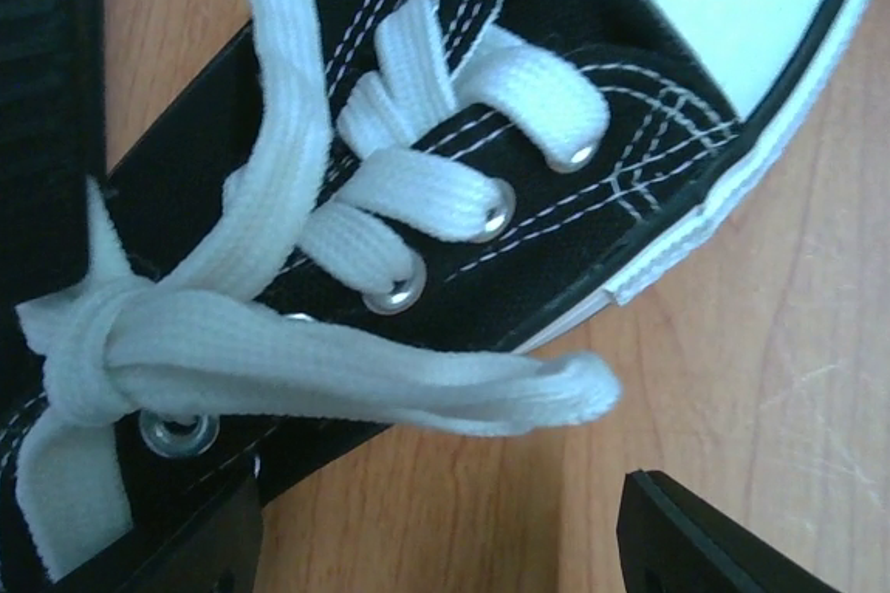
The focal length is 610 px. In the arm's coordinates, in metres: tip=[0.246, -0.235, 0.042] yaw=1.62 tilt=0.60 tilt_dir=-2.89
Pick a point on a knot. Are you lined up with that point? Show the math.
Knot: at (85, 395)
Where the gripper would land if lowered straight down: (459, 478)
Error right in the image: about -0.039 m
Error up in the image: about 0.017 m
Image right, in the arm's axes = (cos(yaw), sin(yaw)) = (cos(1.62), sin(1.62)) = (-0.049, 0.999)
Image up, in the arm's axes = (-sin(yaw), cos(yaw)) = (-0.999, -0.049)
Move = error right * image right + error up * image up = -0.039 * (-0.049, 0.999) + 0.017 * (-0.999, -0.049) = (-0.015, -0.040) m
New position = tip + move = (0.246, -0.235) + (-0.015, -0.040) = (0.231, -0.275) m
Length of the move = sqrt((-0.015)^2 + (-0.040)^2) = 0.043 m
Lined up (within 0.02 m)? 0.043 >= 0.02, so no
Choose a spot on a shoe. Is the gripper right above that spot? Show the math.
Shoe: at (474, 124)
Where the gripper would land if lowered straight down: (459, 478)
Error right in the image: about 0.008 m
Error up in the image: about 0.055 m
Image right, in the arm's axes = (cos(yaw), sin(yaw)) = (cos(1.62), sin(1.62)) = (-0.049, 0.999)
Image up, in the arm's axes = (-sin(yaw), cos(yaw)) = (-0.999, -0.049)
Move = error right * image right + error up * image up = 0.008 * (-0.049, 0.999) + 0.055 * (-0.999, -0.049) = (-0.055, 0.005) m
New position = tip + move = (0.246, -0.235) + (-0.055, 0.005) = (0.191, -0.230) m
Length of the move = sqrt((-0.055)^2 + 0.005^2) = 0.055 m
Lined up (within 0.02 m)? 0.055 >= 0.02, so no
